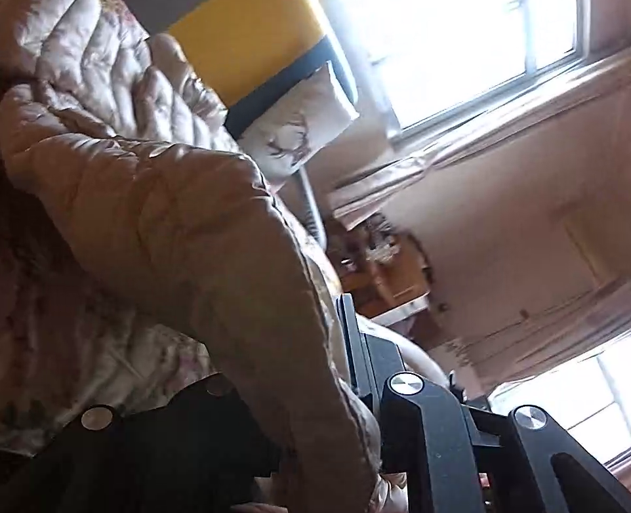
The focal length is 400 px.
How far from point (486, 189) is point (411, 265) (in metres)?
0.73

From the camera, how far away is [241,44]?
121.4 centimetres

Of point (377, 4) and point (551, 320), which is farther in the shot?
point (551, 320)

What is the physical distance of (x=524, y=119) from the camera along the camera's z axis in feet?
6.62

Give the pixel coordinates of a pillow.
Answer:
(301,125)

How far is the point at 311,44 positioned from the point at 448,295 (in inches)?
103.01

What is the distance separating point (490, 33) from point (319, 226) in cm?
142.8

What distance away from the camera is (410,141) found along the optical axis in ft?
7.39

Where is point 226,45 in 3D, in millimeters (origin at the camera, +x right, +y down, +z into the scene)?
(-297, -691, 1191)

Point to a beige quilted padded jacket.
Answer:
[157, 191]

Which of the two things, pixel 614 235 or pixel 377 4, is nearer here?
pixel 377 4

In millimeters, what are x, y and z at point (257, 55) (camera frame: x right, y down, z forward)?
(-202, -686, 1265)

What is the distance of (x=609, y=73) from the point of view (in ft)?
5.89

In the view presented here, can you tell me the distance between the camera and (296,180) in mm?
1612

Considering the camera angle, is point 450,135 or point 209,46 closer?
point 209,46

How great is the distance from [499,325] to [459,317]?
356 millimetres

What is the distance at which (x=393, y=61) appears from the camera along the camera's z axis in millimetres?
1858

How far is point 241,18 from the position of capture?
1.15 meters

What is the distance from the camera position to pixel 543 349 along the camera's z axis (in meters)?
2.88
